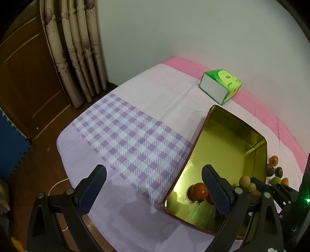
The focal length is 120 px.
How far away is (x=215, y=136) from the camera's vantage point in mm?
246

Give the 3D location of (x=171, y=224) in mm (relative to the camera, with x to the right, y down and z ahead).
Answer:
(28, 150, 149)

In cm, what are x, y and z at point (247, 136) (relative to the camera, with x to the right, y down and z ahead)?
(23.7, 1.5, 23.2)

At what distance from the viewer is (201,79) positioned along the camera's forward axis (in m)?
0.320

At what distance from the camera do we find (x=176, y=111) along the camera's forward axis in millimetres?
277

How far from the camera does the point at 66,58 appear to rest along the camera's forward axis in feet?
1.832

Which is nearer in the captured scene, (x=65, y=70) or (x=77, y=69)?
(x=65, y=70)

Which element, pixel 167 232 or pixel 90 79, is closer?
pixel 167 232

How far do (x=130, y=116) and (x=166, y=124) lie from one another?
8.3 cm

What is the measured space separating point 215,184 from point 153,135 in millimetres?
171

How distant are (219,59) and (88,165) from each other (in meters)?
0.569

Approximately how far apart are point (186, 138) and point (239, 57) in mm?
416

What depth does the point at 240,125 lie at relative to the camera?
228 mm

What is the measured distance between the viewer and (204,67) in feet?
1.446

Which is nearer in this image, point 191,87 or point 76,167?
point 76,167

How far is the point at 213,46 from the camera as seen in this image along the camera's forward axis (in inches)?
13.85

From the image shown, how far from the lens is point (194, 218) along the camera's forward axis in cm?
15.4
